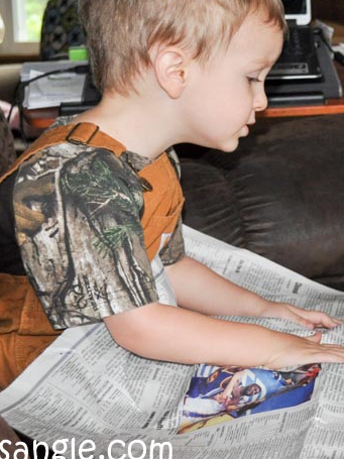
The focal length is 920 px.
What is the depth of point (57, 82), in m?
1.616
